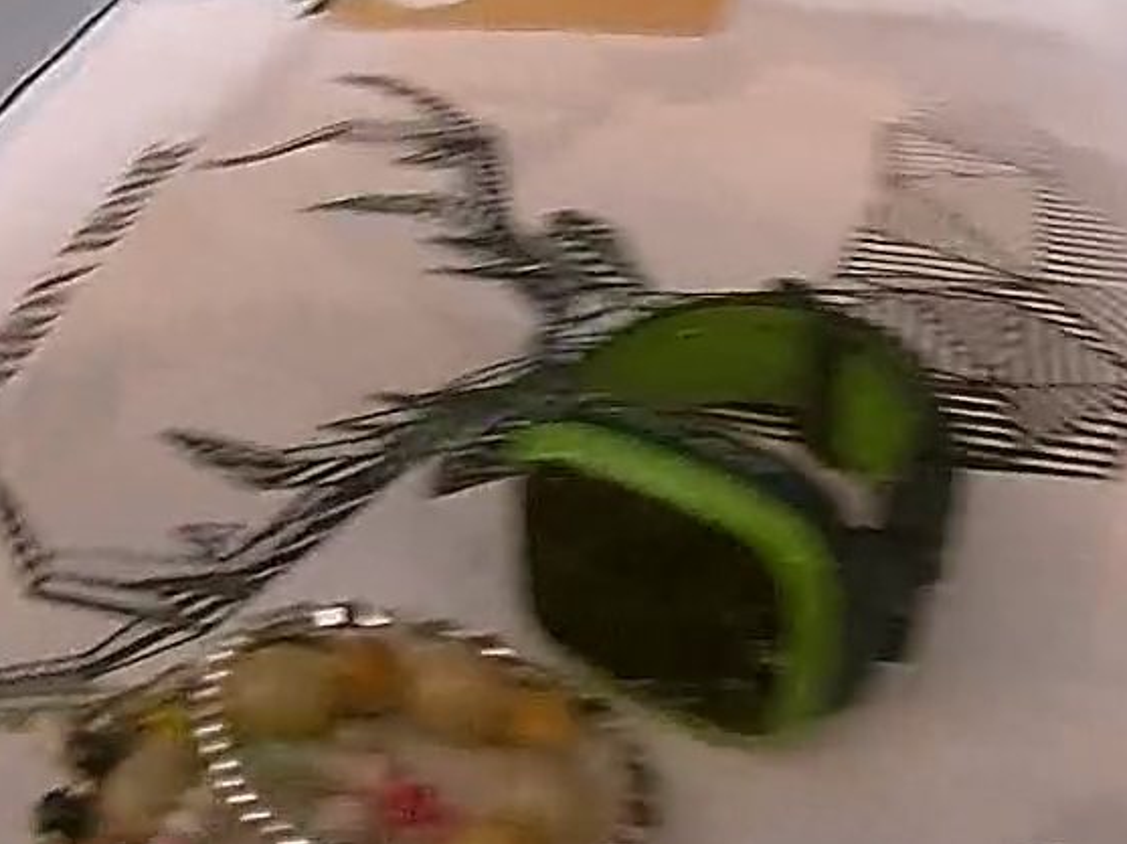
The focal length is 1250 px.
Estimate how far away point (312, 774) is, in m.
0.152
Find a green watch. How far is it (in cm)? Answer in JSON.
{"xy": [731, 474], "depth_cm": 14.1}
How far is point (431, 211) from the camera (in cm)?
25.4
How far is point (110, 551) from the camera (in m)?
0.194
